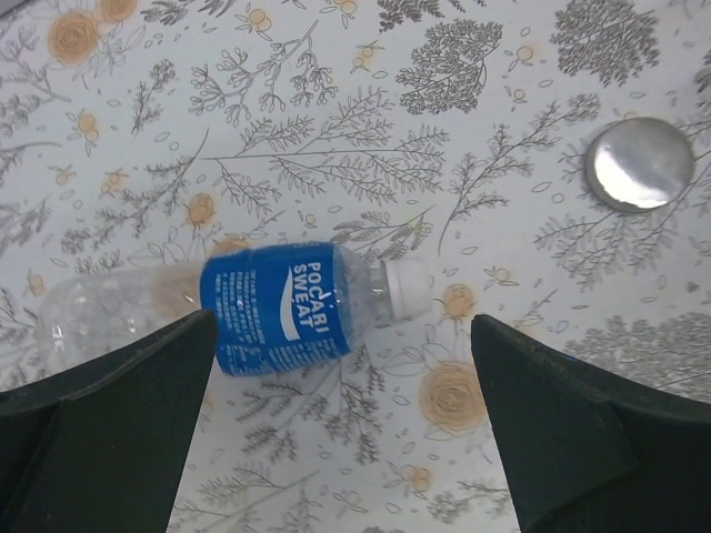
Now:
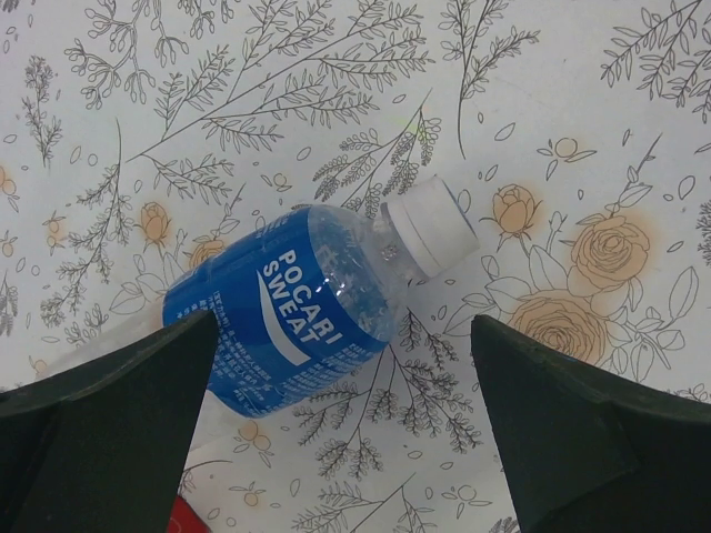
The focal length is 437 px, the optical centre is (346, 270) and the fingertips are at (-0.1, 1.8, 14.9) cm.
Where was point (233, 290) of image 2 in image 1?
[266, 273]
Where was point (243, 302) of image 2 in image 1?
[271, 283]
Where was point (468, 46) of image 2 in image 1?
[465, 189]
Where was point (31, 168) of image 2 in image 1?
[119, 130]
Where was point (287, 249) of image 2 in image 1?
[315, 260]
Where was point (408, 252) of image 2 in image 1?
[389, 297]
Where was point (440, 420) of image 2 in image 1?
[354, 433]
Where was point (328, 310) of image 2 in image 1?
[327, 308]
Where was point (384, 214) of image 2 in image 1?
[382, 267]
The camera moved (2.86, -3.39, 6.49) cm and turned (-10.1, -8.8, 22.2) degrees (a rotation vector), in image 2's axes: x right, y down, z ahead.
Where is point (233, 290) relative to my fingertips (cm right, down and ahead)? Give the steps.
In image 1: (266, 273)
Lens distortion: small
With the camera's turn undone = (266, 273) rotated by (10.1, 8.8, -22.2) degrees = (324, 215)
Shift in x = 324 - 233 = 91 px
Pixels from centre = 324 - 346 = -22 px
Depth = (focal length * move right - pixels from centre * move ahead) / shift = (437 * 2.86 - (-22) * 6.49) / 91 = (1249.82 - (-142.78)) / 91 = 1392.6 / 91 = 15.3 cm
Right of the camera = (x - centre x) * depth / focal length = (233 - 346) * 15.3 / 437 = -4.0 cm
Down from the camera = (y - centre y) * depth / focal length = (290 - 270) * 15.3 / 437 = 0.7 cm
From the fingertips = (right, down, depth) - fingertips = (-4.0, 0.7, 15.3) - (-0.1, 1.8, 14.9) = (-3.9, -1.1, 0.4) cm
If I closed now, would that point be between the fingertips? maybe
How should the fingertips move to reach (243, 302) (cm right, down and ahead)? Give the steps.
In image 1: (271, 283)
Lens distortion: small
With the camera's turn undone = (271, 283) rotated by (10.1, 8.8, -22.2) degrees = (333, 222)
Shift in x = 333 - 243 = 90 px
Pixels from centre = 333 - 346 = -13 px
Depth = (focal length * move right - pixels from centre * move ahead) / shift = (437 * 2.86 - (-13) * 6.49) / 90 = (1249.82 - (-84.37)) / 90 = 1334.19 / 90 = 14.8 cm
Right of the camera = (x - centre x) * depth / focal length = (243 - 346) * 14.8 / 437 = -3.5 cm
Down from the camera = (y - centre y) * depth / focal length = (302 - 270) * 14.8 / 437 = 1.1 cm
From the fingertips = (right, down, depth) - fingertips = (-3.5, 1.1, 14.8) - (-0.1, 1.8, 14.9) = (-3.4, -0.7, -0.1) cm
If I closed now, would that point be between the fingertips? maybe
